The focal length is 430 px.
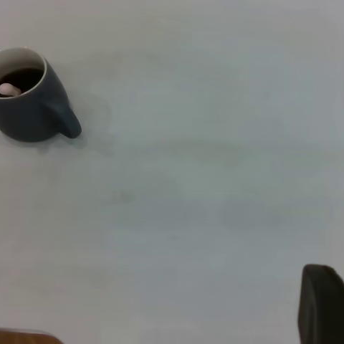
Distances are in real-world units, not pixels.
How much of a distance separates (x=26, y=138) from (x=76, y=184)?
0.299 feet

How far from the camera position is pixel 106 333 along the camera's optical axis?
0.451 m

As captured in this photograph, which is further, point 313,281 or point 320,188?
point 320,188

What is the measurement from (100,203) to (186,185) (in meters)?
0.106

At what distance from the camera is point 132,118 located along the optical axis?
59.0 centimetres

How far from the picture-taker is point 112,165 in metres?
0.554

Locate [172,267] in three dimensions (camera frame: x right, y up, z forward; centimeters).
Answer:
(0.0, -10.6, 48.3)

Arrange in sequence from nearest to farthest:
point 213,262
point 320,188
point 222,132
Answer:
point 213,262, point 320,188, point 222,132

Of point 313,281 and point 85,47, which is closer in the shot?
point 313,281

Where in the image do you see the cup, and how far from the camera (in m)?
(23, 115), 0.523 m

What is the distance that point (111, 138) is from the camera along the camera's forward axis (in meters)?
0.575

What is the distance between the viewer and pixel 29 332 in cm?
45.5

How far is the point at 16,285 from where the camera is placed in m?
0.481

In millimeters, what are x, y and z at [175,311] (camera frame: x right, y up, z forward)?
(4, -147, 458)

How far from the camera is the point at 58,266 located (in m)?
0.489

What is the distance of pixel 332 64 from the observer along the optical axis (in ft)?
2.057

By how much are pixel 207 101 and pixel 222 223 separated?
0.184 m

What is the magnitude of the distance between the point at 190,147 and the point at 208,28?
220mm
